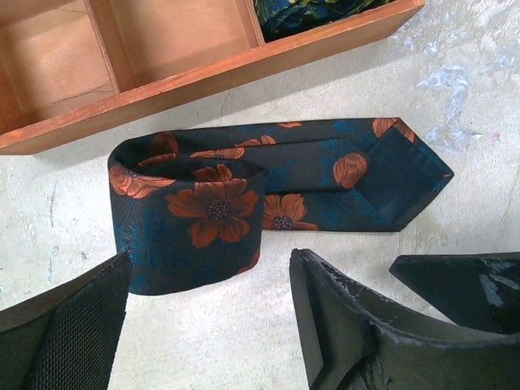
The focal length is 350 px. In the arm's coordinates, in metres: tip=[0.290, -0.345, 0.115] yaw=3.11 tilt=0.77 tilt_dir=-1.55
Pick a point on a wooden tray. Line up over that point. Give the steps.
Wooden tray: at (67, 67)
Going straight down, the gripper lands at: (222, 242)
Error right in the image ≈ -0.110 m
Error up in the image ≈ 0.109 m
Image right, in the arm's axes = (cos(yaw), sin(yaw)) = (cos(3.11), sin(3.11)) = (-1.000, 0.032)
Image up, in the arm's axes = (-sin(yaw), cos(yaw)) = (-0.032, -1.000)
Move = error right × image right + error up × image up = -0.110 × (-1.000, 0.032) + 0.109 × (-0.032, -1.000) = (0.107, -0.113) m
New position = tip + move = (0.290, -0.345) + (0.107, -0.113) = (0.397, -0.458) m
Length of the move = √(0.107² + (-0.113)²) = 0.156 m
Lined up before the move (within 0.02 m)? 0.156 ≥ 0.02, so no
